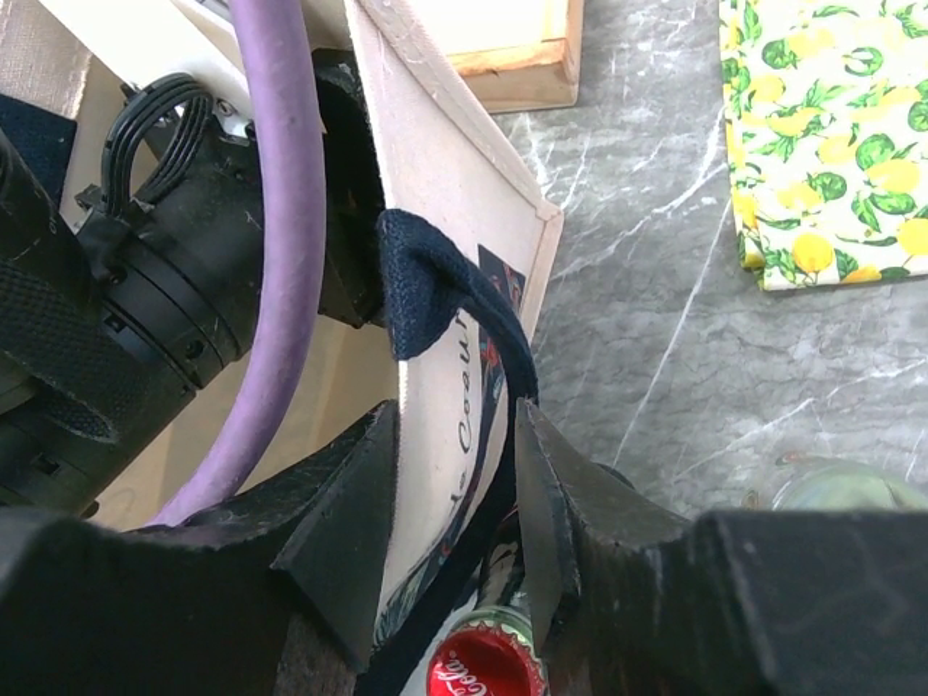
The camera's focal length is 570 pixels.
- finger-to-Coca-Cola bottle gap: 6cm.
